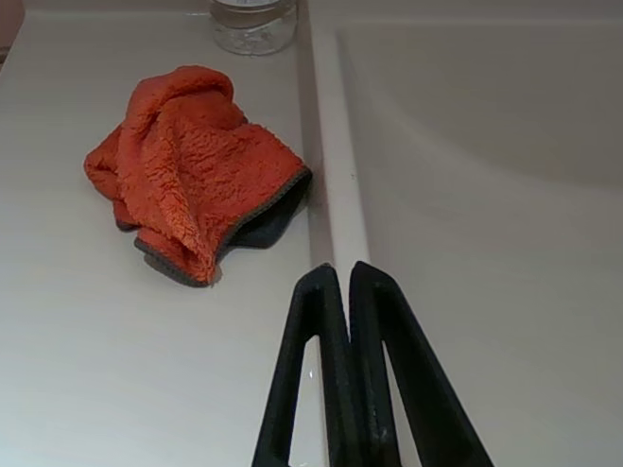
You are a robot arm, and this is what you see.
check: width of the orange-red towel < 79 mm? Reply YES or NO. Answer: NO
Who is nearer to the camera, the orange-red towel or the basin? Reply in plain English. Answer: The orange-red towel is nearer the lens.
